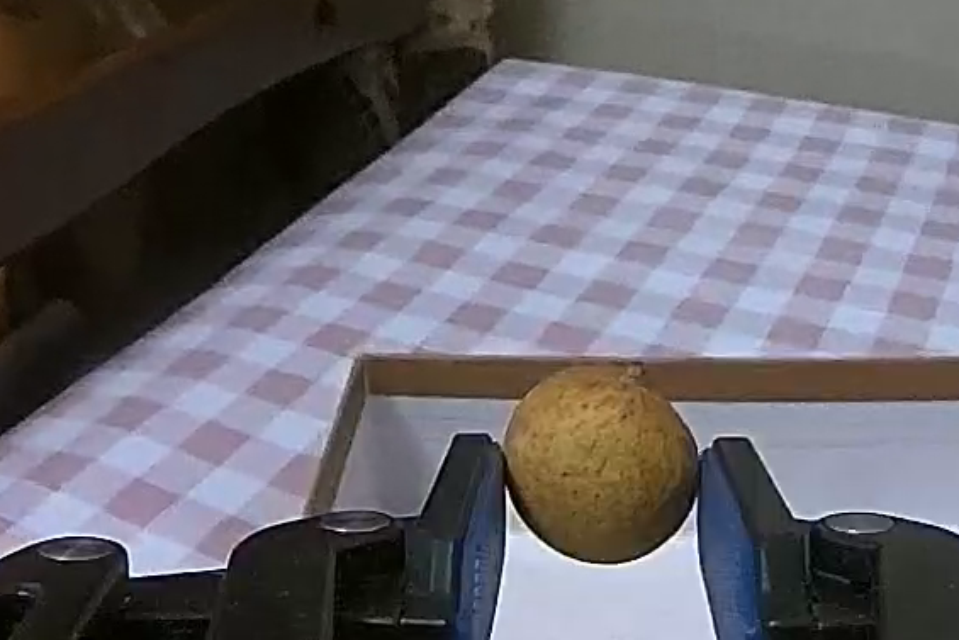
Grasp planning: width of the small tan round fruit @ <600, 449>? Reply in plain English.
The small tan round fruit @ <600, 449> is roughly 0.021 m across.
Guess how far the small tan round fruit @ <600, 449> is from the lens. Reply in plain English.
Looking through the camera, the small tan round fruit @ <600, 449> is about 0.142 m away.
